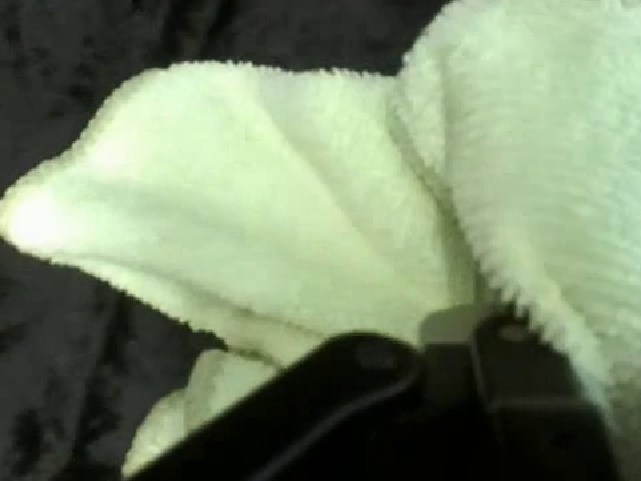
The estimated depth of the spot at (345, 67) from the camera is 11.4 inches.
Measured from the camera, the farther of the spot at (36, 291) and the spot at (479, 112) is the spot at (36, 291).
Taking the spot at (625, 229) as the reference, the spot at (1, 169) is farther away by 6.4 inches.
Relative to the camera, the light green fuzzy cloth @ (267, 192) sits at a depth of 6.4 inches.
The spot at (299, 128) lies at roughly 6.3 inches from the camera.
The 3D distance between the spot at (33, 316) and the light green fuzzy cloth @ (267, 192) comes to 7.0 inches.
